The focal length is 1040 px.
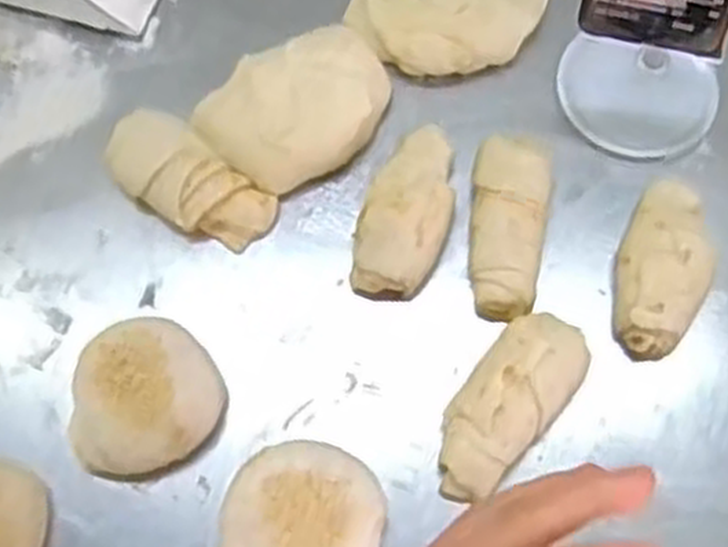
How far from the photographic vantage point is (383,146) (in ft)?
1.995

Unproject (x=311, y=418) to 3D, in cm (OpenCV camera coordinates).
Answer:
(-2.7, 7.6, 56.2)

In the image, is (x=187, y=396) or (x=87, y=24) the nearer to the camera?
(x=187, y=396)

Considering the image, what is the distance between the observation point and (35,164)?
0.624 metres

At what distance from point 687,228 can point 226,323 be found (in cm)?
25.7

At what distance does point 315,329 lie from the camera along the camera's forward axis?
0.578 m

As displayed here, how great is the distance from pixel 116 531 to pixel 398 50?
1.014 ft

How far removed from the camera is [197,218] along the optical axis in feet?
1.928

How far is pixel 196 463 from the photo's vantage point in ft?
1.825

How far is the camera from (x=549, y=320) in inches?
21.48

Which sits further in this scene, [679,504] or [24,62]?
[24,62]

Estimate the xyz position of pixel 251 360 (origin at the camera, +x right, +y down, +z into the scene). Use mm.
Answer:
(-60, 46, 572)

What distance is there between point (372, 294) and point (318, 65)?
133mm

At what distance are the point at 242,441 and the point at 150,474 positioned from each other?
0.049 m

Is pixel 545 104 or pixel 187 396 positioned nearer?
pixel 187 396

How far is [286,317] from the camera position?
1.910ft

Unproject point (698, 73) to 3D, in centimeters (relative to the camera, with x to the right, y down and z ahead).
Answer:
(20.3, -12.1, 61.5)

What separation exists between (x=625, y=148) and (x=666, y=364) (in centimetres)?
13.1

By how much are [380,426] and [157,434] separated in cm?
11.5

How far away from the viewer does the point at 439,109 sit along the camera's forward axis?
618 mm

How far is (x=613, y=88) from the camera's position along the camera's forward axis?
0.618m
